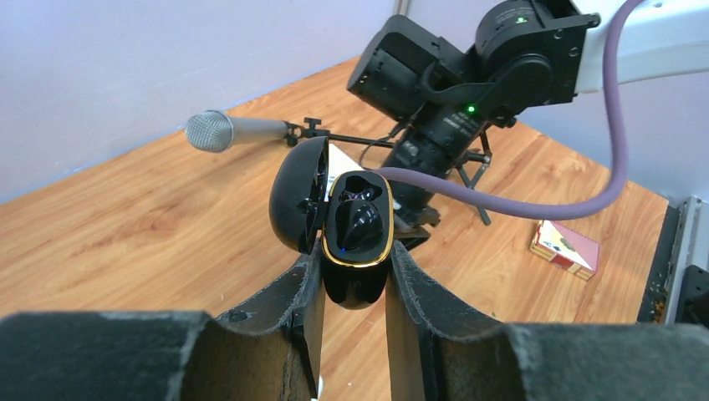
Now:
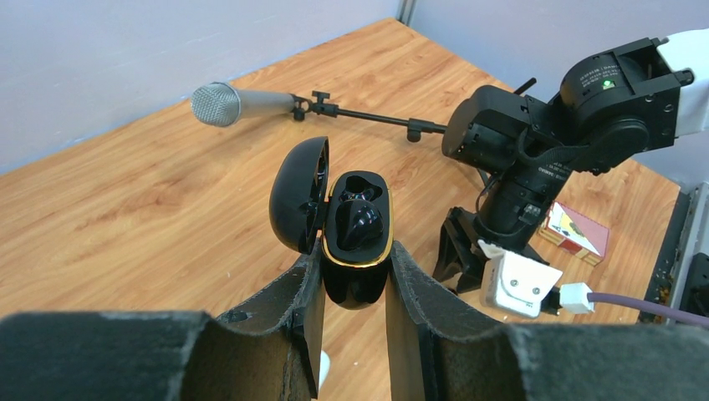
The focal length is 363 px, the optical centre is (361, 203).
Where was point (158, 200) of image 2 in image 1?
[153, 225]
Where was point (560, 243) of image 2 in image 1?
[552, 258]
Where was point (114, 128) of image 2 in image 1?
[112, 157]
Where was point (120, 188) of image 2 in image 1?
[116, 215]
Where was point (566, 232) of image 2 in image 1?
[557, 248]
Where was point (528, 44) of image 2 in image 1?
hidden
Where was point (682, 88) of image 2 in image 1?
moved
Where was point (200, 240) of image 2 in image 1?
[194, 263]
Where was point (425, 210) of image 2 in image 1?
hidden
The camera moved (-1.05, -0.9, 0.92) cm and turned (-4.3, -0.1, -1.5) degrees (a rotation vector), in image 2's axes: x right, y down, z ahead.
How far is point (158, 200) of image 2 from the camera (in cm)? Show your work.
Match in image 1: (153, 225)
Lens distortion: small
With the camera's turn undone = (153, 225) rotated by (4.3, 0.1, 1.5) degrees = (154, 192)
Shift in y = 192 - 200 = -8 px, too small to triangulate
Depth by eye ≈ 45.9 cm
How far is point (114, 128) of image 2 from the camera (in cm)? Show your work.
Match in image 1: (112, 157)
Lens distortion: small
With the camera's turn undone = (112, 157) rotated by (4.3, 0.1, 1.5) degrees = (111, 122)
Shift in y = 122 - 128 = -6 px, too small to triangulate
Depth by eye ≈ 51.9 cm
